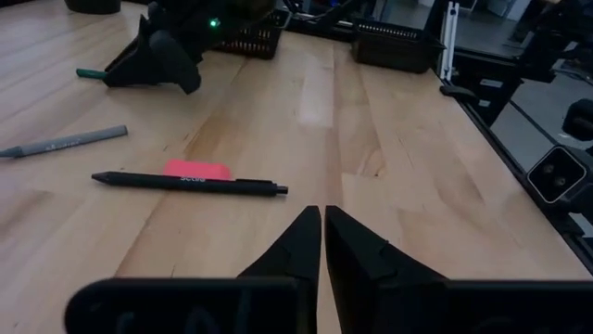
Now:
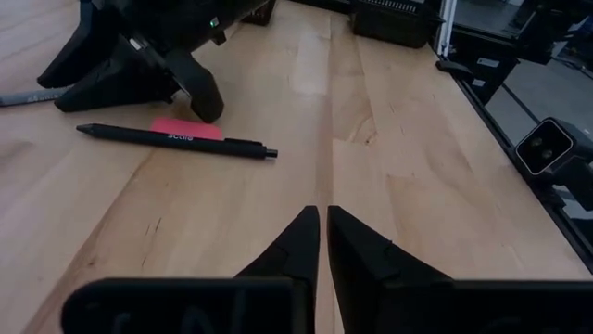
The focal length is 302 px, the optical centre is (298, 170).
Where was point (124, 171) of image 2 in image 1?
[138, 217]
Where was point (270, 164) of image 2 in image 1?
[280, 201]
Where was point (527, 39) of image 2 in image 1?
[528, 58]
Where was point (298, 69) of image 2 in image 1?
[305, 102]
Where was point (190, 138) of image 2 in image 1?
[202, 180]
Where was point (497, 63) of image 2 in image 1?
[500, 84]
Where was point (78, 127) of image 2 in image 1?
[93, 176]
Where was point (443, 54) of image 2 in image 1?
[446, 78]
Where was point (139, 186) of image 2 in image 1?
[153, 233]
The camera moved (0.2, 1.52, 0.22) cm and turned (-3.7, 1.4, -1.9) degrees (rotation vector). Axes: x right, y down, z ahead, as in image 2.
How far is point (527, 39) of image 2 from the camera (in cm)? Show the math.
In image 1: (528, 58)
Lens distortion: small
Without the rotation = (528, 58) rotated by (3.7, -1.4, 1.9) degrees = (526, 45)
Disparity in y = 45 − 39 = 6 px, too small to triangulate
Depth ≈ 62.0 cm
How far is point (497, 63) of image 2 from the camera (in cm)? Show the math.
In image 1: (500, 84)
Lens distortion: small
Without the rotation = (500, 84) rotated by (3.7, -1.4, 1.9) degrees = (496, 71)
Disparity in y = 71 − 63 = 8 px, too small to triangulate
Depth ≈ 63.3 cm
